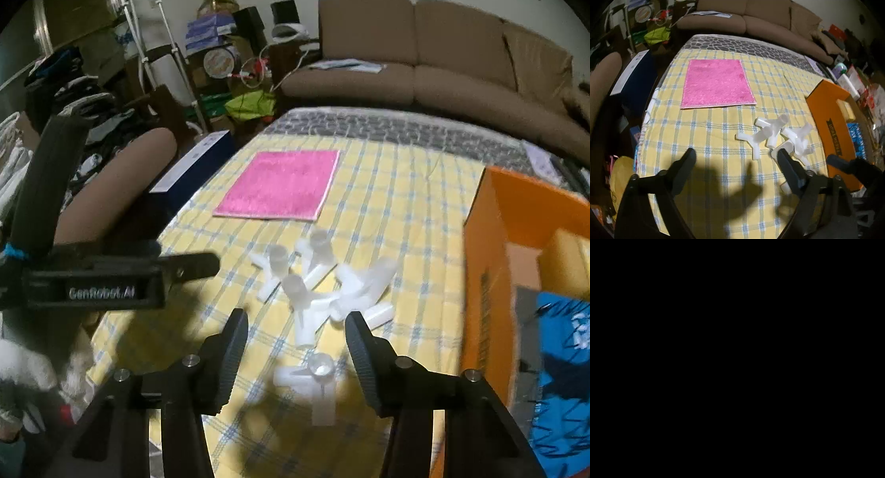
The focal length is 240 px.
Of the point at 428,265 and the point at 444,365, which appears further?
the point at 428,265

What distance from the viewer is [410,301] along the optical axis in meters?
0.204

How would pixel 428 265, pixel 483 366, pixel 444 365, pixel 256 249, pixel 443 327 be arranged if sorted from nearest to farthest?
pixel 483 366, pixel 444 365, pixel 443 327, pixel 428 265, pixel 256 249

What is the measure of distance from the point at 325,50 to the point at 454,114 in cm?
96.5

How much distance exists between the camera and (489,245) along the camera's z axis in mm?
156

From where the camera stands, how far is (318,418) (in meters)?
0.150

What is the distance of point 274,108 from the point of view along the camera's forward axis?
121.9 centimetres

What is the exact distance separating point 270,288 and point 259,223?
0.323ft

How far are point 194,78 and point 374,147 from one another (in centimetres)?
169.5

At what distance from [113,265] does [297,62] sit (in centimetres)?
132.0

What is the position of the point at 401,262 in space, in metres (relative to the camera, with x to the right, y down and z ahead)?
(0.111, 0.023, 0.234)

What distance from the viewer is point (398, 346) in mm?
179

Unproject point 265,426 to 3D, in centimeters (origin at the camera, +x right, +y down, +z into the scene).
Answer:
(-2.5, 15.2, 15.4)

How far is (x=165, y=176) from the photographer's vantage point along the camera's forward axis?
76.3 centimetres

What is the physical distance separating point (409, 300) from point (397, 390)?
0.528 ft

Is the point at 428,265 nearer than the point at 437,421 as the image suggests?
No

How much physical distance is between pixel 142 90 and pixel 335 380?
1261 millimetres

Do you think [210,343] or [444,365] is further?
[444,365]

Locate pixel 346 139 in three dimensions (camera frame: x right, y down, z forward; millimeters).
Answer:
(96, -191, 428)

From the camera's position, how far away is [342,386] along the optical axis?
16.7 centimetres

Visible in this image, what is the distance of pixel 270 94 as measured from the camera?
115.7 centimetres

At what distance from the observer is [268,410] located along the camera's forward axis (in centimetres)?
16.3

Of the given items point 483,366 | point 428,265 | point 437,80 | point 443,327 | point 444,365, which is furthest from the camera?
point 437,80
